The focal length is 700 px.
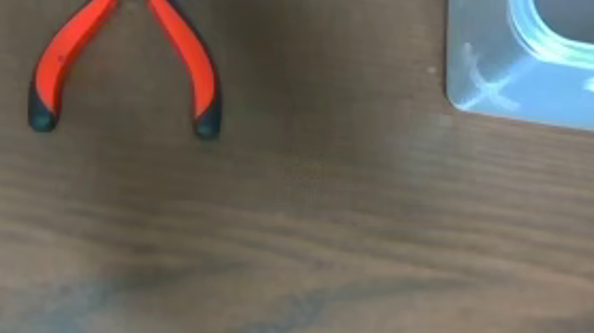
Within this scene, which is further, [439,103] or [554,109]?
[439,103]

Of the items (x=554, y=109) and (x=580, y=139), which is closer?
(x=554, y=109)

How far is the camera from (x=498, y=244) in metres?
0.32

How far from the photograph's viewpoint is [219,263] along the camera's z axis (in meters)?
0.30

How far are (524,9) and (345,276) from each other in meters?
0.13

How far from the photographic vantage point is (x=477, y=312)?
31.1 centimetres

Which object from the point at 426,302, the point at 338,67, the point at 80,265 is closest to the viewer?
the point at 80,265

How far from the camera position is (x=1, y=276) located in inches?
11.08

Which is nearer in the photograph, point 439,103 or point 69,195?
point 69,195

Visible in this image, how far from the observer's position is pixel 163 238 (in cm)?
29.7

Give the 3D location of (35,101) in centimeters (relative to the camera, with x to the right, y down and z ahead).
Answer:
(-11.0, -2.7, 29.4)

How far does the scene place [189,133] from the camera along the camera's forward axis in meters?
0.31

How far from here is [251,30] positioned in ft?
1.07

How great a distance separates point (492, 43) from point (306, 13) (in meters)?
0.10

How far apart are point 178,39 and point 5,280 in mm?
127

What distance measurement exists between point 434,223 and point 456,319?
44mm

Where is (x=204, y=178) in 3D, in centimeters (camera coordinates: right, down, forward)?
(-4.1, 0.6, 30.6)

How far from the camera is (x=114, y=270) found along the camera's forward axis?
0.951 feet

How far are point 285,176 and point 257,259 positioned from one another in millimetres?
40

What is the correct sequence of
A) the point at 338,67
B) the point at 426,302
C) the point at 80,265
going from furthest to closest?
the point at 338,67
the point at 426,302
the point at 80,265

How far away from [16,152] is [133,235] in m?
0.06

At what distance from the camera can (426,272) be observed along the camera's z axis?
12.28 inches

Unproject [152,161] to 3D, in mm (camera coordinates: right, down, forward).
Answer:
(-63, -2, 304)
